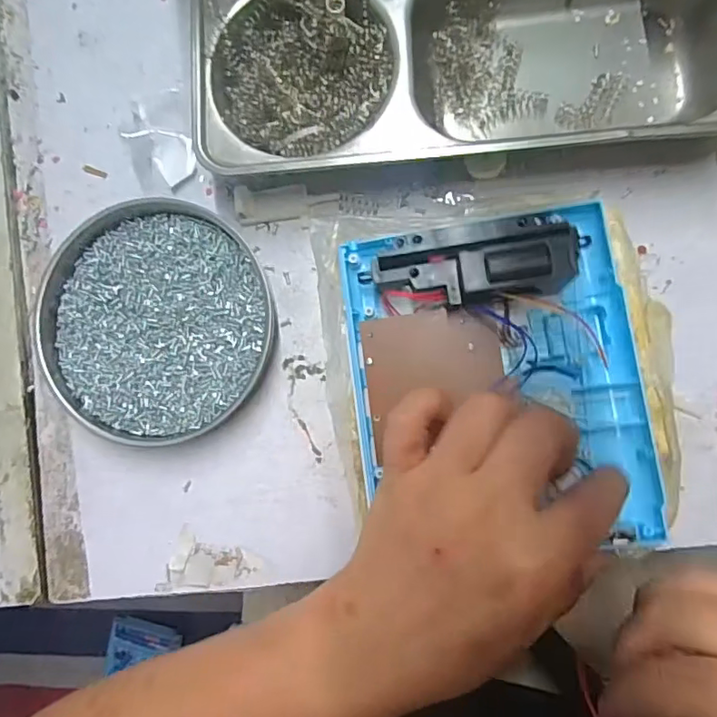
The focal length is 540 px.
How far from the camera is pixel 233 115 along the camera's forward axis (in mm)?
294

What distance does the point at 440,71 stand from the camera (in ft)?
0.996

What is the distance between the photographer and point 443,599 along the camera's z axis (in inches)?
7.91

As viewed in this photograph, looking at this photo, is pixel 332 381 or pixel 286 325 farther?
pixel 286 325

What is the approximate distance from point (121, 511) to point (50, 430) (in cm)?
6.8

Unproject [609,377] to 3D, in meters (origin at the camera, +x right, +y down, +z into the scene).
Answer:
(0.119, 0.009, 0.258)

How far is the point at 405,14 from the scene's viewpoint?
0.283m

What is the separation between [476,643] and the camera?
0.200 meters

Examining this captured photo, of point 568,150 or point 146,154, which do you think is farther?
point 146,154

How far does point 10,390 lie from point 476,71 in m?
0.337

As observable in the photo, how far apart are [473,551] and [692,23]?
0.980ft

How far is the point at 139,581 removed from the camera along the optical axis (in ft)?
1.058

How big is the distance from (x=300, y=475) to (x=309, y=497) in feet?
0.046

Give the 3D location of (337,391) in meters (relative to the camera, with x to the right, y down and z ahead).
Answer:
(-0.011, 0.017, 0.284)

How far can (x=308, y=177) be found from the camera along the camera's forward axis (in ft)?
1.049

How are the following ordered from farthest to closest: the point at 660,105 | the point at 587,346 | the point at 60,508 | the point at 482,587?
the point at 60,508 > the point at 660,105 > the point at 587,346 > the point at 482,587

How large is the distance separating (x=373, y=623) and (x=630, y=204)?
25.5 centimetres

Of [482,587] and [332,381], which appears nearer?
[482,587]

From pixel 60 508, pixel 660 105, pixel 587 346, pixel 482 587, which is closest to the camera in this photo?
pixel 482 587

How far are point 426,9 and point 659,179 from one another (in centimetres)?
15.9

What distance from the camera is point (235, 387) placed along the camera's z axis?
0.313 metres

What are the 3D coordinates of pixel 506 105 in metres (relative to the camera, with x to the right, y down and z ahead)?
(0.083, -0.142, 0.305)

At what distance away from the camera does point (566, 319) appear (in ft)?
0.875
